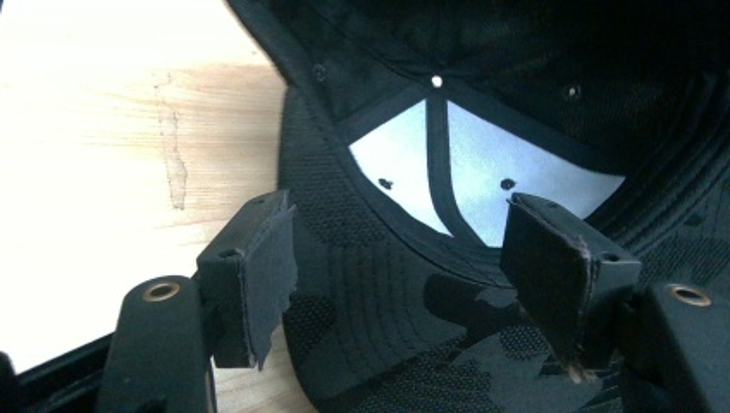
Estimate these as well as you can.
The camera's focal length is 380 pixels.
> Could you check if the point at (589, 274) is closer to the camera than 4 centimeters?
No
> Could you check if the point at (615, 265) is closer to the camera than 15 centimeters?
Yes
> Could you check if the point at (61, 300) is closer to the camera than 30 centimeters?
Yes
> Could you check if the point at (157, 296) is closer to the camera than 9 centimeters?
Yes
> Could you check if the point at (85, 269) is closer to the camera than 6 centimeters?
No
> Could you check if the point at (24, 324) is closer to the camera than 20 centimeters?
Yes
